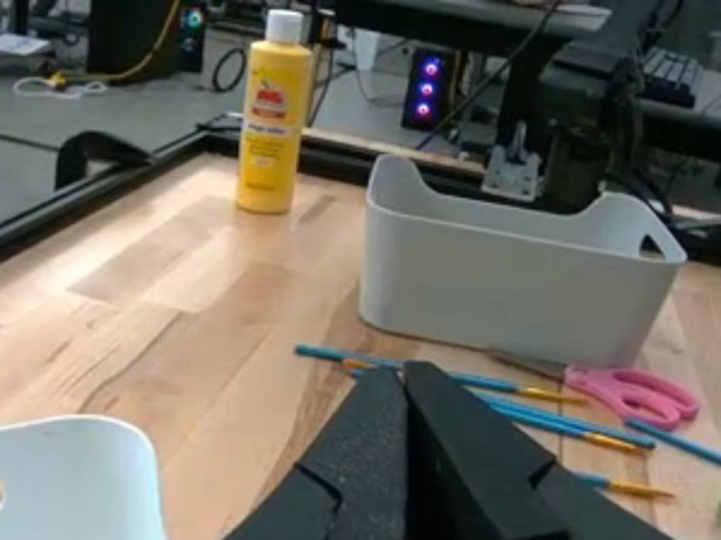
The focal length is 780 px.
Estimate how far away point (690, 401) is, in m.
0.465
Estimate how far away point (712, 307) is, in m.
0.614
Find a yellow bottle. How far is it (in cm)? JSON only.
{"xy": [280, 71], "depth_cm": 61.4}
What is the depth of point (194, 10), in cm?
497.4
